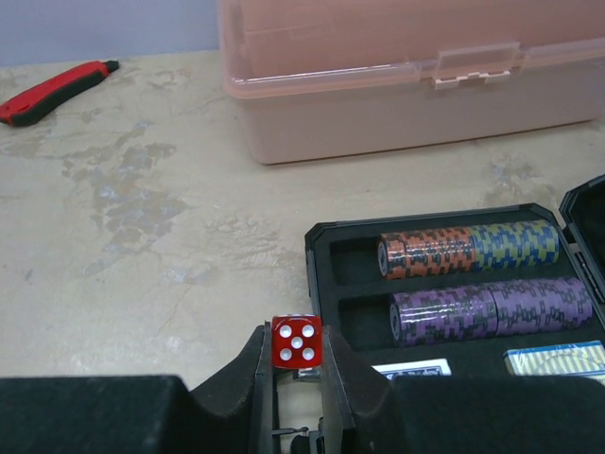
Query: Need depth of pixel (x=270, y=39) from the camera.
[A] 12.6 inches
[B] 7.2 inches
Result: [A]
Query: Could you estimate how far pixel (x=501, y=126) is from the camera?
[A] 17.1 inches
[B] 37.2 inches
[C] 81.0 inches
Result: [A]
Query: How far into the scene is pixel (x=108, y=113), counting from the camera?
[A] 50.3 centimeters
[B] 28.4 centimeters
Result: [A]
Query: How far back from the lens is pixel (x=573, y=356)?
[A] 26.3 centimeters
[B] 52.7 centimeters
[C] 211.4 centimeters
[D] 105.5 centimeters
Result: [A]
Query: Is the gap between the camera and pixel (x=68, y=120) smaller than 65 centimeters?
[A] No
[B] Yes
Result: [B]
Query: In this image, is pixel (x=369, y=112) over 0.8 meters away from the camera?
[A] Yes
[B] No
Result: [B]
